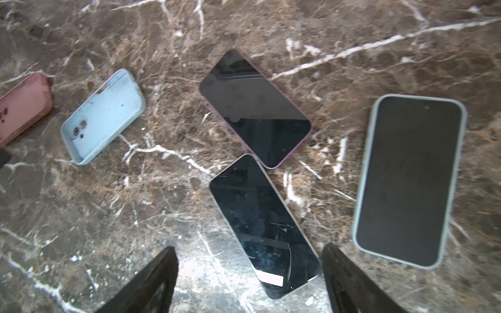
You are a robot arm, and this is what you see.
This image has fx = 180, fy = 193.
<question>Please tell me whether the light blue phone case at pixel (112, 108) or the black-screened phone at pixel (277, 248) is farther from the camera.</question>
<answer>My answer is the light blue phone case.</answer>
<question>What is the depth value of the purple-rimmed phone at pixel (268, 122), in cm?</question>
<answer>Somewhere near 20.5 centimeters.</answer>
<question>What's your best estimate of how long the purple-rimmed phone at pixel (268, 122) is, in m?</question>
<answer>I'd guess 0.144 meters.</answer>
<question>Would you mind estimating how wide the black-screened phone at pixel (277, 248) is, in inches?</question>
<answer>It measures about 2.6 inches.</answer>
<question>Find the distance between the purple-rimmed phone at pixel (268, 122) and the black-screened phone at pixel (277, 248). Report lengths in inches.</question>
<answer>It comes to 5.2 inches.</answer>
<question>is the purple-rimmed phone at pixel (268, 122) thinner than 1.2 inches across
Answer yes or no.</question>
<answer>No.</answer>
